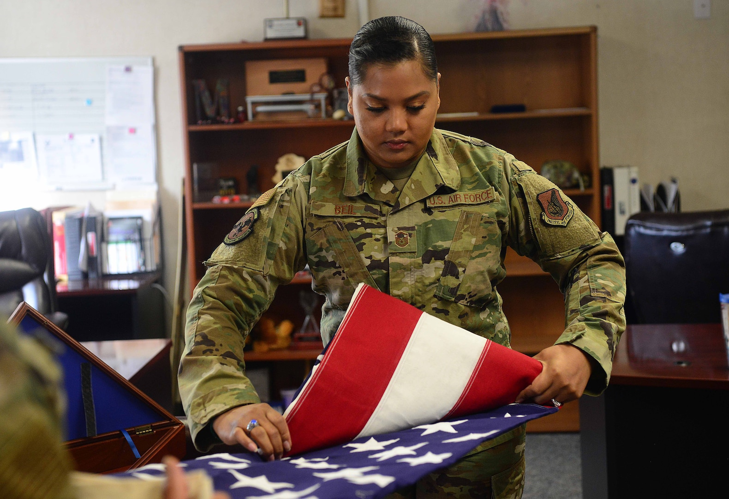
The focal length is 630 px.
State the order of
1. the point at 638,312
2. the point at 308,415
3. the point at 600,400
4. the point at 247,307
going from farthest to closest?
the point at 638,312, the point at 600,400, the point at 247,307, the point at 308,415

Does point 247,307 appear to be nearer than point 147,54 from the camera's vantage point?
Yes

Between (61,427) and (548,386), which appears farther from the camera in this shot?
(548,386)

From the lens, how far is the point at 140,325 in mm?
3205

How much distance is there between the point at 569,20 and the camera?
11.6 feet

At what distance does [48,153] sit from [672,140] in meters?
3.63

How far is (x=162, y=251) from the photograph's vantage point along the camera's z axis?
147 inches

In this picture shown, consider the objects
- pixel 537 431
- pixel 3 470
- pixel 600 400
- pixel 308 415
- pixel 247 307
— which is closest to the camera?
pixel 3 470

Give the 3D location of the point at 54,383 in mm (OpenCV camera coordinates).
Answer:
(-201, 87, 406)

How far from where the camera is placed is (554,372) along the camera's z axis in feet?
3.35

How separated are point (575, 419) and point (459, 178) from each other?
8.29 ft

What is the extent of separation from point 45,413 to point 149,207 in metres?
3.39

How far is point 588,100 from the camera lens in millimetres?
3316

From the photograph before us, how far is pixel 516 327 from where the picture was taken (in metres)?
3.69

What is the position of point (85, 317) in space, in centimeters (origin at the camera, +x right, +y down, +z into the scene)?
(-146, 35, 329)

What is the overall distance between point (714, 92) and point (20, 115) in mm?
4004

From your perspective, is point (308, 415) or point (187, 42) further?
point (187, 42)

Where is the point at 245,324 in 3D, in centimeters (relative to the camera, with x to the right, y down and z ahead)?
(-22, 14, 115)

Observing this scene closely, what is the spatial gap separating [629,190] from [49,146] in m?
3.30

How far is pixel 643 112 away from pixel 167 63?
277 centimetres

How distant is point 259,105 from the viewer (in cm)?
342

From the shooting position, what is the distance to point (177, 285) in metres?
3.53

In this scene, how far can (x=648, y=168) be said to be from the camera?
3.62 m
